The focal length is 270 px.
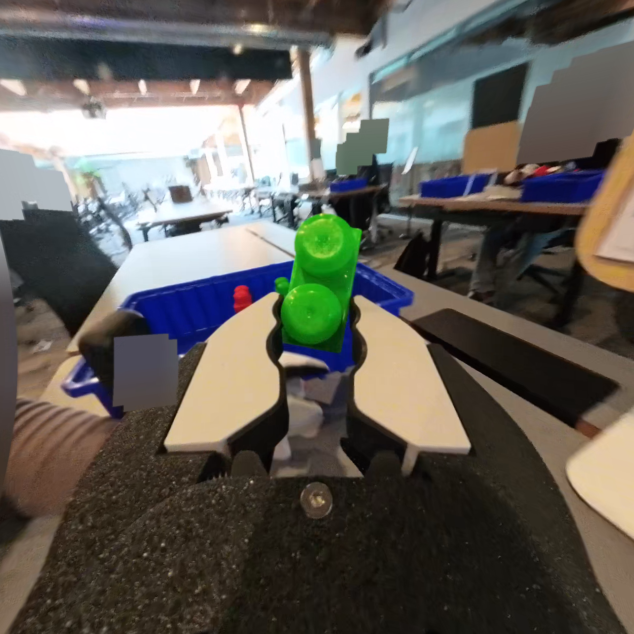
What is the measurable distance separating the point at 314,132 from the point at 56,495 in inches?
228.80

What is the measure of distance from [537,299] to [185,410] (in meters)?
2.567

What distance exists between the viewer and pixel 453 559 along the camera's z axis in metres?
0.041

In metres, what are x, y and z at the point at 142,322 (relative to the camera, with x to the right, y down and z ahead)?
(-0.137, 0.004, 0.208)

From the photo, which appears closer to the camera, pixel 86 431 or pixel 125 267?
pixel 86 431

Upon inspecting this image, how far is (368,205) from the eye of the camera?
3.413 meters

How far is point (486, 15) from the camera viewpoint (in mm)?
3089

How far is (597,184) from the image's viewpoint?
1257 millimetres

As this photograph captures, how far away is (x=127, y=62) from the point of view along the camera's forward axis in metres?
3.622

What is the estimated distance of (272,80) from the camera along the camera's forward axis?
4.395 metres

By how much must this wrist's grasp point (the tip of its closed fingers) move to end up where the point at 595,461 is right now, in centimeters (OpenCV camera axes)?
(25.7, 14.2, 10.1)

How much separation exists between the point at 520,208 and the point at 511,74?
2.127 ft

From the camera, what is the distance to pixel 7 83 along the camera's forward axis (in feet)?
13.094

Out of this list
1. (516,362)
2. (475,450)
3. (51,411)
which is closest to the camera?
(475,450)

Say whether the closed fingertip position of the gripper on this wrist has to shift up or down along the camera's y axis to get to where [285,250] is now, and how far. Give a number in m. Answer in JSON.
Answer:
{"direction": "up", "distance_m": 0.244}

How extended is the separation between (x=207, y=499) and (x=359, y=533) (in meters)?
0.027

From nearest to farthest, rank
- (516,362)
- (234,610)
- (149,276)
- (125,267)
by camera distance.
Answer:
(234,610)
(516,362)
(149,276)
(125,267)

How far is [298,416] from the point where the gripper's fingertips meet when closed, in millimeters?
90

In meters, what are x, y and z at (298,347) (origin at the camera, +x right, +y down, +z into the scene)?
(-0.025, 0.039, 0.345)

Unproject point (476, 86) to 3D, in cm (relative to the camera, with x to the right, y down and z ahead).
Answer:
(87.5, -126.8, 146.0)

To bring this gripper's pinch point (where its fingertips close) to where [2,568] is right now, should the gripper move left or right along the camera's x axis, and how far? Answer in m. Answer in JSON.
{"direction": "left", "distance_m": 0.262}

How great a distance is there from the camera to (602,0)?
2379 millimetres

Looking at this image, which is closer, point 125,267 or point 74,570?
point 74,570

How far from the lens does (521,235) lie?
177.3 cm

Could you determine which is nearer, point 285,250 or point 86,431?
point 86,431

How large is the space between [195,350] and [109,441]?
33mm

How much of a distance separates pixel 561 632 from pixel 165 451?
72 mm
